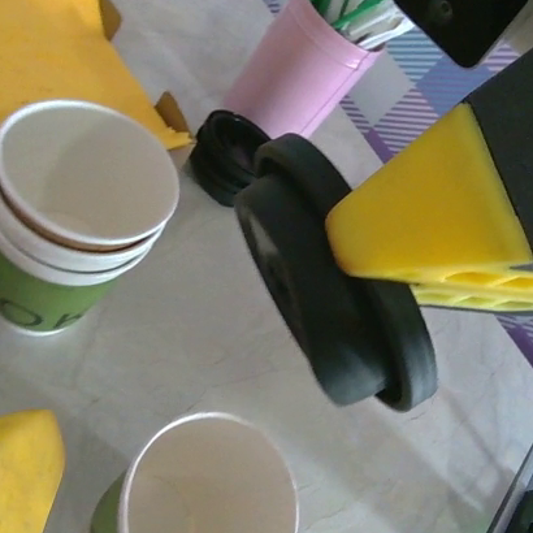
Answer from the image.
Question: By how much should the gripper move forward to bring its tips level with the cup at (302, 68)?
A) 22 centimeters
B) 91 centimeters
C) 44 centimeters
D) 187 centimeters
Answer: C

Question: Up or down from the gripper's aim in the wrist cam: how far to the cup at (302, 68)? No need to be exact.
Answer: 1 centimeter up.

